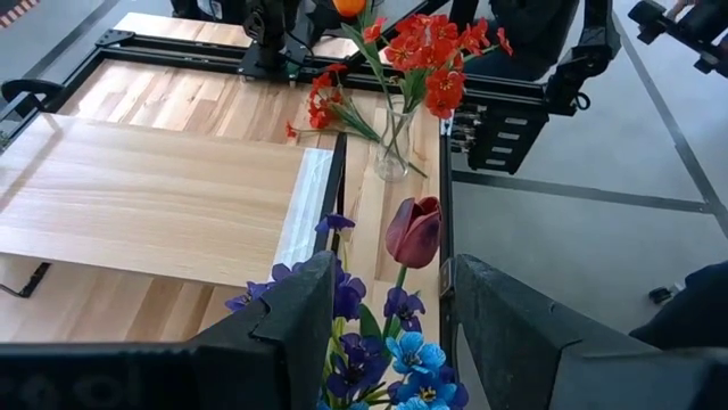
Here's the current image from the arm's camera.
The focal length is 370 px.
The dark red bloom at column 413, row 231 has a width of 34 mm.
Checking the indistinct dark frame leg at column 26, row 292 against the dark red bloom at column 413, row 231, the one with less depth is the dark red bloom.
